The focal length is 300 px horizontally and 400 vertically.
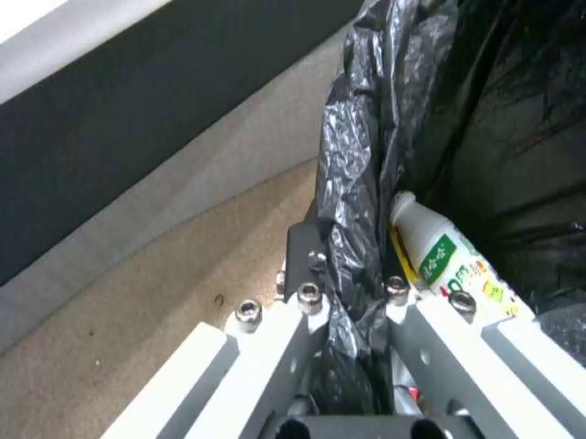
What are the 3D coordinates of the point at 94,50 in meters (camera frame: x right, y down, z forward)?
(-0.139, -0.090, 0.207)

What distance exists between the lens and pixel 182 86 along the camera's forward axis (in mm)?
284

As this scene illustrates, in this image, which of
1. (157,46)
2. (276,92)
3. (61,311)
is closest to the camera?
(157,46)

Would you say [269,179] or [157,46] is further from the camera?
[269,179]

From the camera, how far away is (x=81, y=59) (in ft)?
0.672

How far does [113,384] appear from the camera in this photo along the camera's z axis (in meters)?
0.448

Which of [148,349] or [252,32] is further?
[148,349]

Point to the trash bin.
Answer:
(354, 183)

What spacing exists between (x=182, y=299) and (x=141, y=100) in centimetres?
29.0

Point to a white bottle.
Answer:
[449, 257]

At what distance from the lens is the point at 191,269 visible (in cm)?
50.8

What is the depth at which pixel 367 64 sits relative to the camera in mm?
107

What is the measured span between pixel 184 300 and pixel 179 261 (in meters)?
0.057

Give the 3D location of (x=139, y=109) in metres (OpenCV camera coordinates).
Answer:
(-0.138, -0.076, 0.270)

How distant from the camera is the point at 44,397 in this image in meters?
0.451

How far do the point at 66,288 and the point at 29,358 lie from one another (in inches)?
3.86

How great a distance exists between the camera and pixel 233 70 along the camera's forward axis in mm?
316

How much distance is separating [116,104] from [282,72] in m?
0.197

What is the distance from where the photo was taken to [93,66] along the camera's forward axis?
0.215 m
